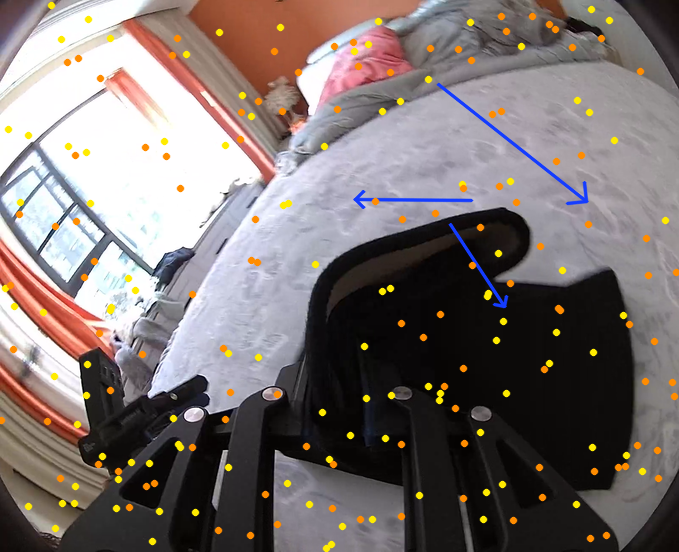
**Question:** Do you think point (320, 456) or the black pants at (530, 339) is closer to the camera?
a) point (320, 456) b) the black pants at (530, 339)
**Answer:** b)

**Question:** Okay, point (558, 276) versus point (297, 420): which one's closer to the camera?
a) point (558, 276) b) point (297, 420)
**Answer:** b)

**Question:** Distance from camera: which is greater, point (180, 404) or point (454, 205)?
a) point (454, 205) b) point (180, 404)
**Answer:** a)

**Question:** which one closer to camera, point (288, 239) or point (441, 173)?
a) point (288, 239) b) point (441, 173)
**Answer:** b)

